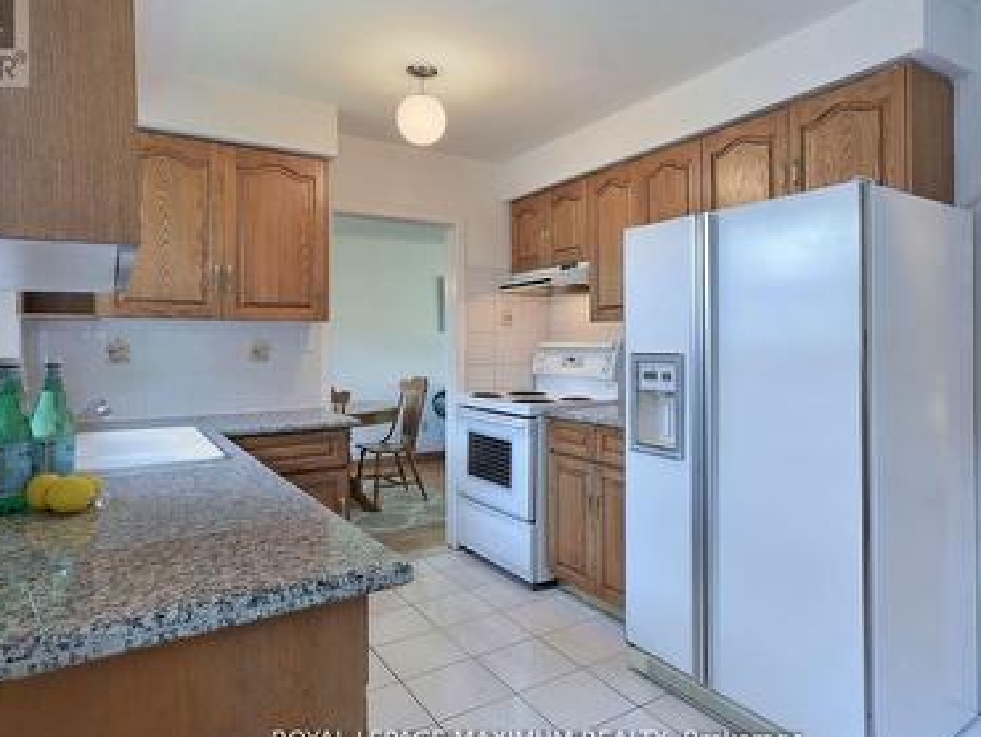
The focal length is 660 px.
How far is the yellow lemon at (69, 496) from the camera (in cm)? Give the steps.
Opposite edges: (45, 494), (100, 494)
Real size ≈ 9.9 cm
Apparent size = 100 - 45 = 55 px
Depth = focal length · real size / apparent size = 660 · 9.9 / 55 = 118.8 cm
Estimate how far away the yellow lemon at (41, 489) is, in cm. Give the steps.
Opposite edges: (47, 472), (33, 510)
Real size ≈ 7.3 cm
Apparent size = √((47 - 33)² + (510 - 472)²) = 40 px
Depth = focal length · real size / apparent size = 660 · 7.3 / 40 = 120.5 cm
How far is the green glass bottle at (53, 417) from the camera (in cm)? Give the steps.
Opposite edges: (48, 361), (59, 473)
Real size ≈ 23.5 cm
Apparent size = √((59 - 48)² + (473 - 361)²) = 113 px
Depth = focal length · real size / apparent size = 660 · 23.5 / 113 = 137.3 cm
